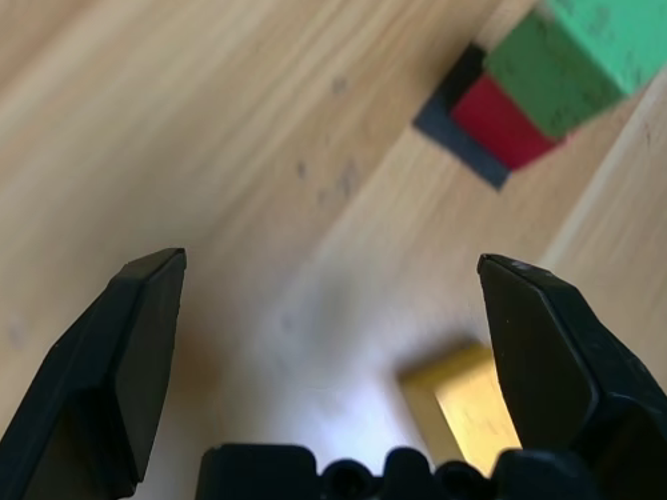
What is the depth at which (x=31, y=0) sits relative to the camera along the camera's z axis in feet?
0.68

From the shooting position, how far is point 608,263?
0.762ft

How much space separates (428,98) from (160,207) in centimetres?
12.2

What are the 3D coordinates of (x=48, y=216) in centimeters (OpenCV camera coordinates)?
(-10.8, -1.3, 19.2)

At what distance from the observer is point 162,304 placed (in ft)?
0.34

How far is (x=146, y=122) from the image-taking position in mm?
206

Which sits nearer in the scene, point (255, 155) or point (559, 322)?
point (559, 322)

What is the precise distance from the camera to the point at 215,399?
0.19 m

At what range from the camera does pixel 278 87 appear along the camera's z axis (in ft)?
0.72

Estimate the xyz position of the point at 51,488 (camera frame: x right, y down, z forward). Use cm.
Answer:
(-3.6, 3.1, 6.5)

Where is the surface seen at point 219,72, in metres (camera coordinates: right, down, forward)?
(-0.048, -0.074, 0.215)

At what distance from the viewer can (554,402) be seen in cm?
9.0

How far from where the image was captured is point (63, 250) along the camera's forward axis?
0.19m

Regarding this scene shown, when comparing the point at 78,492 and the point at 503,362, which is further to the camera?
the point at 503,362

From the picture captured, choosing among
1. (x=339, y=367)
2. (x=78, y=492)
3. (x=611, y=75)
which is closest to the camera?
(x=78, y=492)

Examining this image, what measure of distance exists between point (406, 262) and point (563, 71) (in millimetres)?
88

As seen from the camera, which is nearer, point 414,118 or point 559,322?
point 559,322

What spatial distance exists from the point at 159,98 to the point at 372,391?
144 millimetres

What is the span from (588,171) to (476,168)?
53 mm

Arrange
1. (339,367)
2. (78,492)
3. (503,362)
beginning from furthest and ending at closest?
(339,367) → (503,362) → (78,492)

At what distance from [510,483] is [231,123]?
0.590 ft

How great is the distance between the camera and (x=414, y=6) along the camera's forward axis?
23.8cm

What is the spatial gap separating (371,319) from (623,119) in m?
0.15
